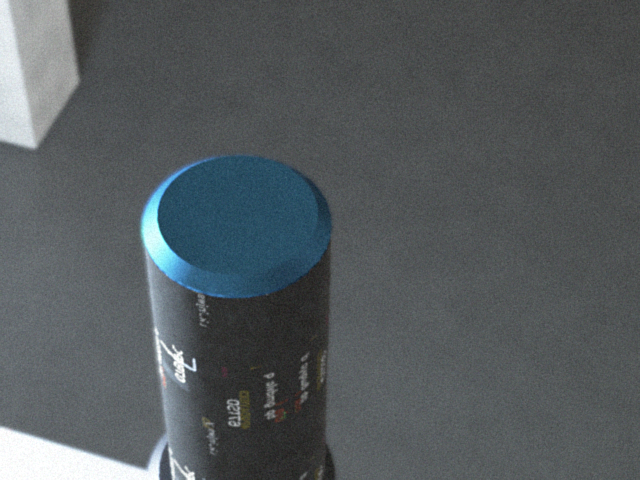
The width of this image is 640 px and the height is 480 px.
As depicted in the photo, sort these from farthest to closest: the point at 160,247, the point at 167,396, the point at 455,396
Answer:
the point at 455,396 → the point at 167,396 → the point at 160,247

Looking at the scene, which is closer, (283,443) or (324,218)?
(324,218)

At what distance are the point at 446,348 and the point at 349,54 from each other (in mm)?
560

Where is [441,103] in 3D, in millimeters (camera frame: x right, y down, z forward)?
(177, -199, 2091)

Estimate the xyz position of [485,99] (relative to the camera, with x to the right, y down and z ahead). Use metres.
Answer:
(0.242, -0.205, 2.098)

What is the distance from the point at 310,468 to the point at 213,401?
6.0 cm

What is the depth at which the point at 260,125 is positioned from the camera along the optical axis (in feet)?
6.744

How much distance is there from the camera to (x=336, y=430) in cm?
171.6

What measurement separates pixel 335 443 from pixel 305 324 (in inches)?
51.70

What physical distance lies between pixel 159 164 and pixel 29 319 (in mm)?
310

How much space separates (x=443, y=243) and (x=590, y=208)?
21.5 centimetres

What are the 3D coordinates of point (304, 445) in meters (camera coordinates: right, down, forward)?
(-0.005, 0.065, 0.457)

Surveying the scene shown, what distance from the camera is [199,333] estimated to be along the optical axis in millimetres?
402

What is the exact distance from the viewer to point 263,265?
388 millimetres

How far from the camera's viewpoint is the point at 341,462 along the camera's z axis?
1.687 metres

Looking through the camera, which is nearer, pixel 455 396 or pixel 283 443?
pixel 283 443

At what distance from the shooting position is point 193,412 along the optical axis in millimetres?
435

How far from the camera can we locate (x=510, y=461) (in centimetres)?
169.1

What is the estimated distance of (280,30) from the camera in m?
2.192

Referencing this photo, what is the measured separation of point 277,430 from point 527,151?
1.629 m

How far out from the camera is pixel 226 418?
1.414ft

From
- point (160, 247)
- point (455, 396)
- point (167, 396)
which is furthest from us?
point (455, 396)

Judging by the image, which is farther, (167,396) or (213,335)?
(167,396)
